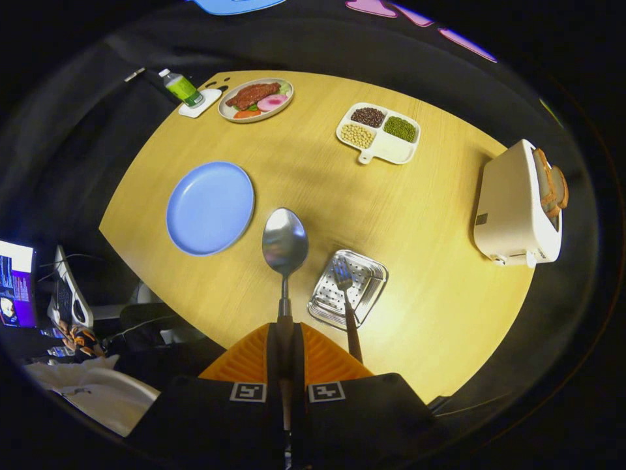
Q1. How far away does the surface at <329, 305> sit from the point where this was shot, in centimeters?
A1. 31.4cm.

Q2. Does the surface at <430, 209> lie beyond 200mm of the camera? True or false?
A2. True.

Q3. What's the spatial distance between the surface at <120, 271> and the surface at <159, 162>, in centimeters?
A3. 96.2cm.

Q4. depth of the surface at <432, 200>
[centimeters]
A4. 35.1cm.

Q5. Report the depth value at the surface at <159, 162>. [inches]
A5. 17.4in.

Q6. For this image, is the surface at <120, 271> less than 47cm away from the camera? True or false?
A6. False.

